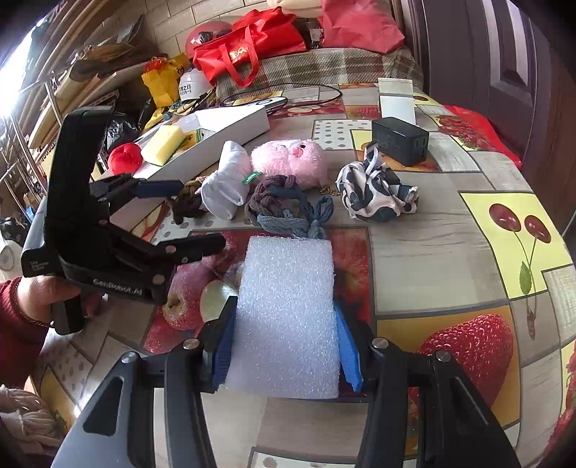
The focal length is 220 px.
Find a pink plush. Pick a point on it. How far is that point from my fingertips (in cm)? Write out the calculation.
Where the fingertips would meet: pixel (287, 305), depth ≈ 12.9 cm
Pink plush: pixel (302, 158), depth ≈ 17.5 cm
Forward = object depth - fingertip depth = 17.5 - 12.9 = 4.6 cm
Right of the fingertips ≈ 1.3 cm
Down from the fingertips ≈ -10.8 cm
Distance = √(forward² + right² + down²) = √(4.6² + 1.3² + (-10.8)²) = 11.8 cm
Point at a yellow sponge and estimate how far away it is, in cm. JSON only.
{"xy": [169, 137], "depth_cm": 24.0}
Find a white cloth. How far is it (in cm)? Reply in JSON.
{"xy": [223, 190], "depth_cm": 17.4}
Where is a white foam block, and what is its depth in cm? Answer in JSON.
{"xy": [284, 346], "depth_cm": 9.3}
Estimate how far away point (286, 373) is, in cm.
8.6
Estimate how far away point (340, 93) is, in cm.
42.7
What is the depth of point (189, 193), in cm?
21.2
